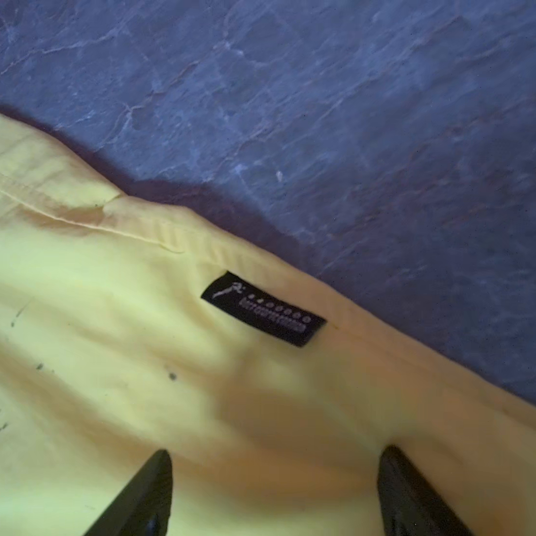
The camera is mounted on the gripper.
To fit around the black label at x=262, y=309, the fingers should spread 11 mm.
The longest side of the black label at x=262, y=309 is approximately 40 mm.
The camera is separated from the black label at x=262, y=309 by 107 mm.
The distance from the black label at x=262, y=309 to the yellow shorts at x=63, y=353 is 86 mm.
